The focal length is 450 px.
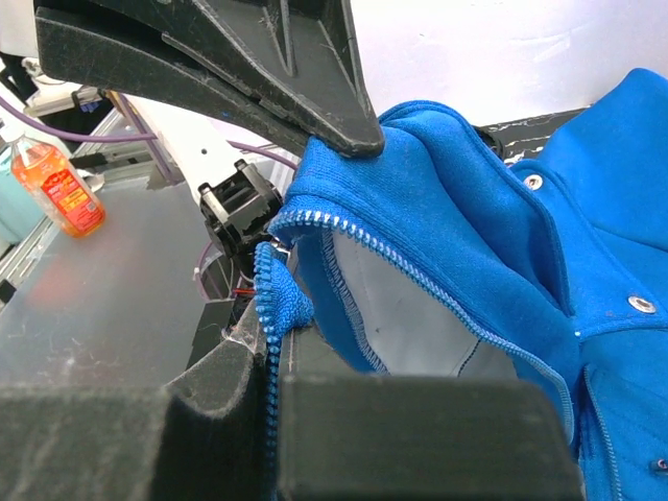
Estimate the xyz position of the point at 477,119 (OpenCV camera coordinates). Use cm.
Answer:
(22.9, -21.0, 74.3)

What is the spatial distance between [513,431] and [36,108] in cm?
152.5

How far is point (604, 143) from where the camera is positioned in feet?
1.448

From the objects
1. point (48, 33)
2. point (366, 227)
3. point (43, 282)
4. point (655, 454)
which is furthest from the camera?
point (43, 282)

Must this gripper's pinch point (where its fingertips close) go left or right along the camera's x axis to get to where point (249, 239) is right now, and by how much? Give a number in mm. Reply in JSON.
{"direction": "left", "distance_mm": 72}

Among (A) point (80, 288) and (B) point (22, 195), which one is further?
(B) point (22, 195)

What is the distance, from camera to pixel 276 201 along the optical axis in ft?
1.594

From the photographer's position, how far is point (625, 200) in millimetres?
411

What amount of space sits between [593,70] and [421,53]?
0.808 feet

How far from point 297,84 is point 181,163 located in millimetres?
357

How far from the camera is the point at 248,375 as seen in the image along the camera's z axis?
0.081 meters

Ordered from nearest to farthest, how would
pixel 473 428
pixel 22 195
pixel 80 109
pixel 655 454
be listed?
pixel 473 428 < pixel 655 454 < pixel 80 109 < pixel 22 195

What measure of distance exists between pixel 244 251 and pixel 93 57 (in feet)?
1.132

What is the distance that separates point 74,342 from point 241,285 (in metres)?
0.245

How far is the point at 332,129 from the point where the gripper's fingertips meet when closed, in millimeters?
59

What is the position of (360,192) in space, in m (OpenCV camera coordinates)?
(0.007, -0.016, 0.127)

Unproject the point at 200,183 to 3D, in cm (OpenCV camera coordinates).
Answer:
(-13.7, -6.9, 45.7)

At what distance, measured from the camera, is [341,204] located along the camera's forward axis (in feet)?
0.394

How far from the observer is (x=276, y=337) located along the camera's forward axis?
0.341 feet

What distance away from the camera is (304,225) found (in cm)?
12.5

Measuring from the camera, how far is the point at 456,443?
31 mm

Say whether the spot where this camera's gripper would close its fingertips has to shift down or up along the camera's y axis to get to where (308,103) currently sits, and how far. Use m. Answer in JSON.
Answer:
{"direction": "up", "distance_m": 0.061}

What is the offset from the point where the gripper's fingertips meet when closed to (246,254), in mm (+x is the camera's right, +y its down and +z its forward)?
(-80, -15, 353)

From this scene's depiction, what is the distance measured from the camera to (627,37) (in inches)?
25.10

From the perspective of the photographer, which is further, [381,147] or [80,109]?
[80,109]

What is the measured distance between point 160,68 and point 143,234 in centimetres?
62.9

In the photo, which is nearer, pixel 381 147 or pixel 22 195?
pixel 381 147
